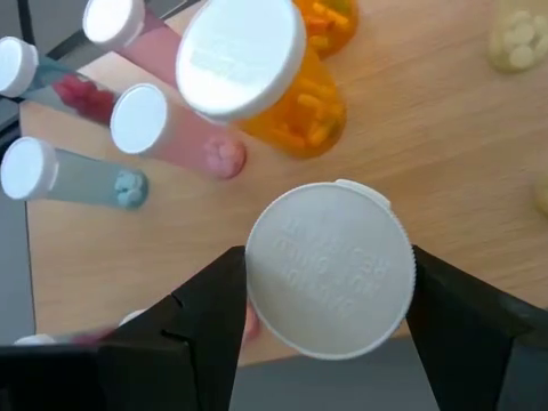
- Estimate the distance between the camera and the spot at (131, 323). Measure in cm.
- ~6.6cm
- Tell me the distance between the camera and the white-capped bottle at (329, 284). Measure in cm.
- ~9.3cm
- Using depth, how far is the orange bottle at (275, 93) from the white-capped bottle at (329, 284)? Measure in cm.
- ~5.4cm
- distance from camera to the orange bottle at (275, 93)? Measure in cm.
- ~10.5cm
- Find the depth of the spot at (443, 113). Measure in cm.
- ~14.6cm
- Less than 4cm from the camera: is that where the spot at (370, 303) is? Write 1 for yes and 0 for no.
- 0
